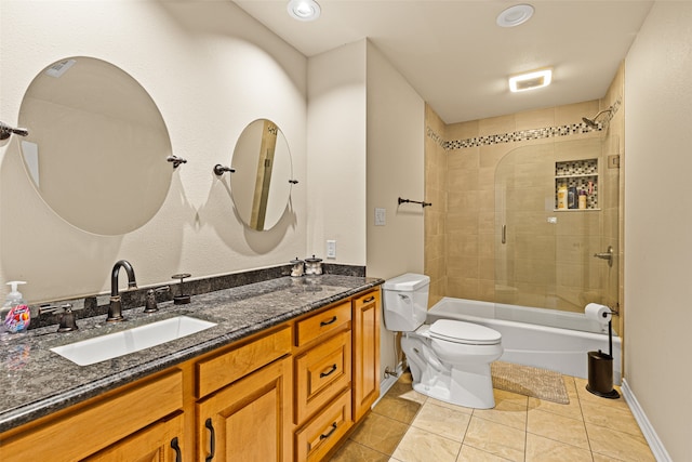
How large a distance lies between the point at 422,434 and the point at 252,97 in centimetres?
219

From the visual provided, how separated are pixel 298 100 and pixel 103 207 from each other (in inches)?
57.3

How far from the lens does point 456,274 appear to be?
376 cm

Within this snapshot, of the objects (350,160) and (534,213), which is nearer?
(350,160)

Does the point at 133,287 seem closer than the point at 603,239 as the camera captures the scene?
Yes

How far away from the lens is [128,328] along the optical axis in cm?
112

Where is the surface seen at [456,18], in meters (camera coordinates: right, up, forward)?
(0.66, 1.26, 1.94)

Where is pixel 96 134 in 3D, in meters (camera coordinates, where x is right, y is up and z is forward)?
(-0.96, 0.37, 1.26)

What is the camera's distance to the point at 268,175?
6.71 feet

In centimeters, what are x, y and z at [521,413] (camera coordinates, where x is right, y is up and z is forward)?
(111, -116, 207)

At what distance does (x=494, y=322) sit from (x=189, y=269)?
252 centimetres

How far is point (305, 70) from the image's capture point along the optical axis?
2363 millimetres

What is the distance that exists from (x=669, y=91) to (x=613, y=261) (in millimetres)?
1460

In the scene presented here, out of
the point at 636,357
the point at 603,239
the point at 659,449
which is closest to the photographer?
the point at 659,449

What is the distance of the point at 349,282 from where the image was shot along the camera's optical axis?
6.33ft

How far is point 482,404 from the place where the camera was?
2125mm

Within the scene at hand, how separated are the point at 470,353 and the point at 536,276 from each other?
4.56 feet

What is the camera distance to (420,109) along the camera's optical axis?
3.07 m

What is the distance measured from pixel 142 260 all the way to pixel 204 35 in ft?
3.80

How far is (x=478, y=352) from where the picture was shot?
2.08 meters

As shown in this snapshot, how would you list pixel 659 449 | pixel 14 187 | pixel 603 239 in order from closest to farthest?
pixel 14 187 → pixel 659 449 → pixel 603 239

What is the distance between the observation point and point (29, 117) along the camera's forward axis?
1087 millimetres
